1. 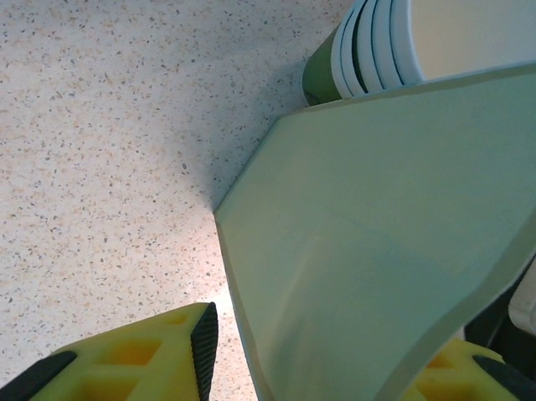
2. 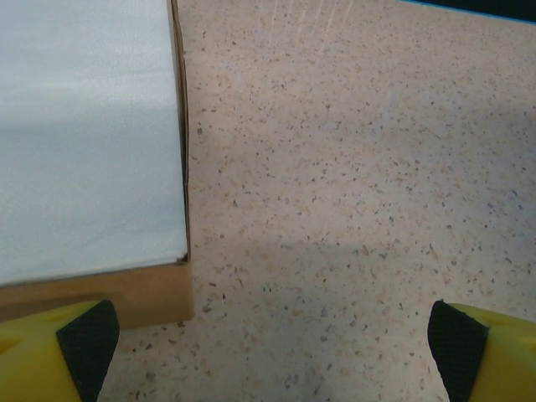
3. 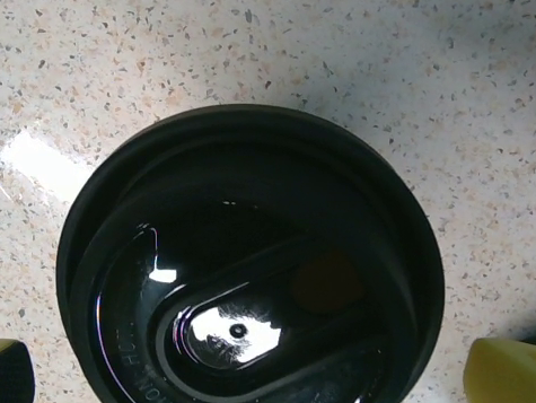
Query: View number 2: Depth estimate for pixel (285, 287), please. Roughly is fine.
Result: Approximately 15 cm
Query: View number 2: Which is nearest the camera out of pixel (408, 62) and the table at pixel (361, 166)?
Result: The table at pixel (361, 166)
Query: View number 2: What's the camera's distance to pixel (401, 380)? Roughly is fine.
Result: Approximately 14 cm
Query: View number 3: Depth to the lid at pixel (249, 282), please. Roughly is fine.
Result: Approximately 9 cm
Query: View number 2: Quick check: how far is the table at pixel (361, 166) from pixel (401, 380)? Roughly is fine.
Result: Approximately 12 cm
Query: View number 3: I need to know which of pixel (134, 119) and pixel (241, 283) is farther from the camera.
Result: Pixel (134, 119)
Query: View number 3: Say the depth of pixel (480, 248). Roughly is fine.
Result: Approximately 21 cm
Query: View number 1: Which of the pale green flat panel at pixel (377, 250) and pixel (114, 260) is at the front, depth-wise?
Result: The pale green flat panel at pixel (377, 250)
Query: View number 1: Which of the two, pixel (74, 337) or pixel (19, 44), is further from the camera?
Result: Pixel (74, 337)
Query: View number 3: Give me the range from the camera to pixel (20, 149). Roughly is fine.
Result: Approximately 21 cm
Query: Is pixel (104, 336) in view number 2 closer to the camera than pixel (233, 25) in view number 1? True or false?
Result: True
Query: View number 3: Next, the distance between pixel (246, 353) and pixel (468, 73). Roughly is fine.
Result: Approximately 16 cm
